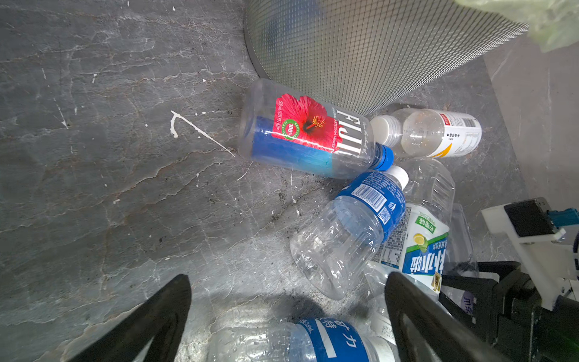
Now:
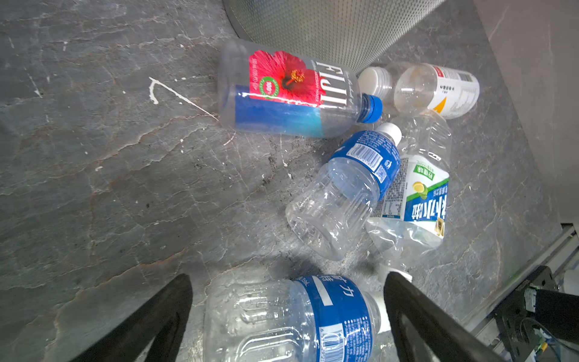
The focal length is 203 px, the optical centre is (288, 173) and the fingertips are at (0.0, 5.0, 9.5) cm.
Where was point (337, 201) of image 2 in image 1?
[340, 236]
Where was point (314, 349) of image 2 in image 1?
out of view
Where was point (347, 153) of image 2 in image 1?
[352, 192]
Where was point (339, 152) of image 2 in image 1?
[345, 191]
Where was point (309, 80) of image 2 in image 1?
[328, 127]
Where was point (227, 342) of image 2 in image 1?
out of view
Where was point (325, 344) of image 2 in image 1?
out of view
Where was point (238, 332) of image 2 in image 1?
out of view
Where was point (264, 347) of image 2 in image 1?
out of view
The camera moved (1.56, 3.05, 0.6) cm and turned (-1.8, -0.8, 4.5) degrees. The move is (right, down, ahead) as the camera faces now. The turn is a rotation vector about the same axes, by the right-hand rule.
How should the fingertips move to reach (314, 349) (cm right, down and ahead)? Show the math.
Match in image 1: out of view, so can't triangulate
Estimated depth ~ 13.6 cm
Right of the camera ~ 1.7 cm
Down from the camera ~ 11.0 cm
Offset = (right, down, depth) - fingertips = (1.7, 11.0, 13.6) - (0.0, 5.0, 9.5) = (1.7, 6.0, 4.1) cm
Between the fingers? no
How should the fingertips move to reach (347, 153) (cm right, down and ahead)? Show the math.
Match in image 1: (352, 192)
Lens distortion: small, but non-square pixels can throw off triangulation
Estimated depth ~ 19.7 cm
Right of the camera = (x - centre x) * depth / focal length = (347 - 288) * 19.7 / 203 = 5.7 cm
Down from the camera = (y - centre y) * depth / focal length = (153 - 173) * 19.7 / 203 = -1.9 cm
Offset = (right, down, depth) - fingertips = (5.7, -1.9, 19.7) - (0.0, 5.0, 9.5) = (5.7, -6.9, 10.2) cm
Between the fingers? no
